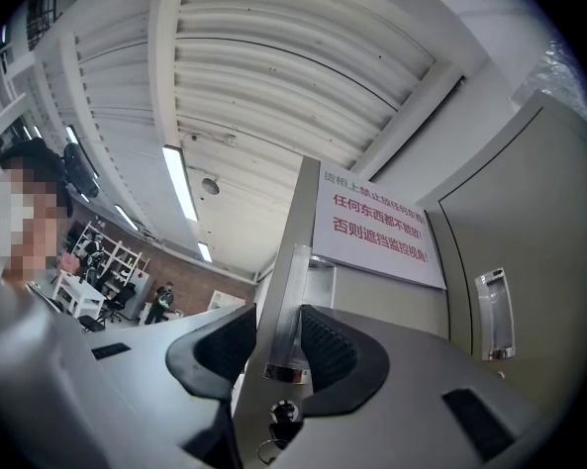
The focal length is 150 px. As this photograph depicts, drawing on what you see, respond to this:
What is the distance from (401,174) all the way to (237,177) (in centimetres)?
161.1

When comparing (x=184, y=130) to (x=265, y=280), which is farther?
(x=265, y=280)

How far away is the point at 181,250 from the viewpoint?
158.56 inches

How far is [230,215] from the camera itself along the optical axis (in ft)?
7.541

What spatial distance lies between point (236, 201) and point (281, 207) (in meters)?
0.661

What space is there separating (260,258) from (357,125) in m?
3.335

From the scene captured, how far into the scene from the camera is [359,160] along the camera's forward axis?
1182 millimetres

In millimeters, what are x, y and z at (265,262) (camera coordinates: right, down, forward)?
(-719, 741, 3824)

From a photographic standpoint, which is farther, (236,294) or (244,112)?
(236,294)

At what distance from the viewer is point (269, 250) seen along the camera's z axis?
10.379ft

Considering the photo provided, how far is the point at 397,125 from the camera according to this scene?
0.791 meters

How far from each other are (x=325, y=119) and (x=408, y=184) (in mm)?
782

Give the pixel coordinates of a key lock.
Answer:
[282, 416]

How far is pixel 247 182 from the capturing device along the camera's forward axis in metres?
1.660

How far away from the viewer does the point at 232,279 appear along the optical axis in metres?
4.579

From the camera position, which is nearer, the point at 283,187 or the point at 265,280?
the point at 283,187

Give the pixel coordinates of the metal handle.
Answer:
(287, 313)

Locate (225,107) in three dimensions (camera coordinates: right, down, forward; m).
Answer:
(-0.563, -1.085, 0.957)

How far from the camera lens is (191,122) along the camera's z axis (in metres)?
1.062
